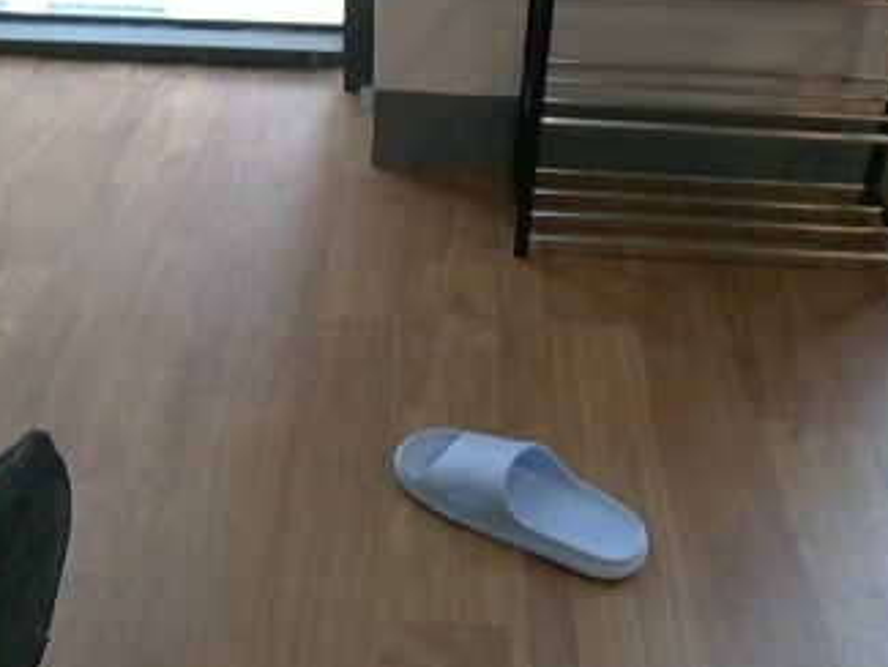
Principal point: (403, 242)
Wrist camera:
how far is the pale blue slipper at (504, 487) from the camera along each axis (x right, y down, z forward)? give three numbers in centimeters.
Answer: (7.6, 18.6, 82.3)
